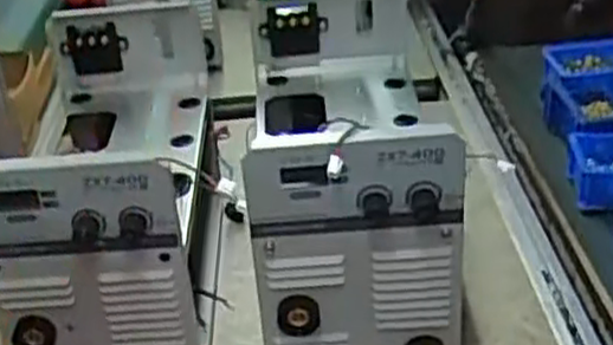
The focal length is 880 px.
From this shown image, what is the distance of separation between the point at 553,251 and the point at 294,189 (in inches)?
16.33

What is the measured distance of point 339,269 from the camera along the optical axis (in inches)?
30.21

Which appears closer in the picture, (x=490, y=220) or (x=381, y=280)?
(x=381, y=280)

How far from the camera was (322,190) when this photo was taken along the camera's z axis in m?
0.727

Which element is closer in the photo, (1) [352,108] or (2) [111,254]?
(2) [111,254]

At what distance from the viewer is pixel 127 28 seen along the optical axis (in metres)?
1.045

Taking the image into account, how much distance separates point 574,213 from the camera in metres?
1.090

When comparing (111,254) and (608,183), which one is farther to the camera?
(608,183)

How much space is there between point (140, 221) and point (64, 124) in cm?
42.1

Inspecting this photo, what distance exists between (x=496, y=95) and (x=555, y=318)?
1.508ft

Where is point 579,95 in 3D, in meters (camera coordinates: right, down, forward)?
(0.378, -0.108, 1.251)

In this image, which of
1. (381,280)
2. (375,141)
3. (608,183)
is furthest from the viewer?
(608,183)

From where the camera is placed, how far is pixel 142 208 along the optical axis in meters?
0.726

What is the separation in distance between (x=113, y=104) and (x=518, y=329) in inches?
21.23

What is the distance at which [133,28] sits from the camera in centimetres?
104.2

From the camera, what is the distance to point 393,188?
0.727 meters

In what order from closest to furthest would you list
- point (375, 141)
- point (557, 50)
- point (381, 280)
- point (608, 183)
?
point (375, 141)
point (381, 280)
point (608, 183)
point (557, 50)

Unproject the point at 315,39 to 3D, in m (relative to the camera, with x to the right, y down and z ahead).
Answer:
(0.011, -0.165, 1.094)

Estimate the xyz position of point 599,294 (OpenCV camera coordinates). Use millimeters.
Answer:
(315, 132, 974)

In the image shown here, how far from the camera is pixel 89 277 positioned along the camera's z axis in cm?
76.0

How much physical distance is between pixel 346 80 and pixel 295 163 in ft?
1.213

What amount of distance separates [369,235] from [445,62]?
3.090 feet

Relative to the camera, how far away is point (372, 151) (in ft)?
2.320
